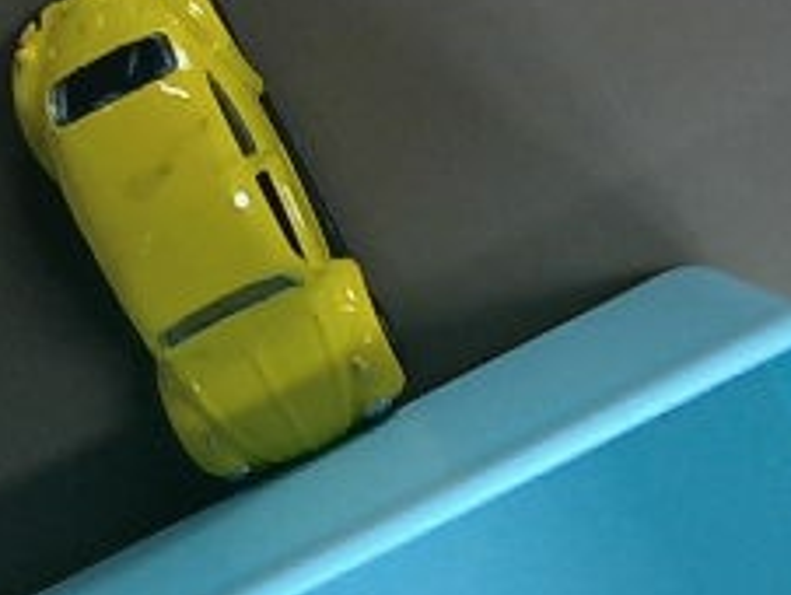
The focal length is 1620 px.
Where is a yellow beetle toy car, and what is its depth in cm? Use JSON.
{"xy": [138, 92], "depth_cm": 30.7}
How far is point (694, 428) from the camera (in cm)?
34.6
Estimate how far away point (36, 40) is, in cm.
32.8
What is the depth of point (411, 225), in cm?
34.6
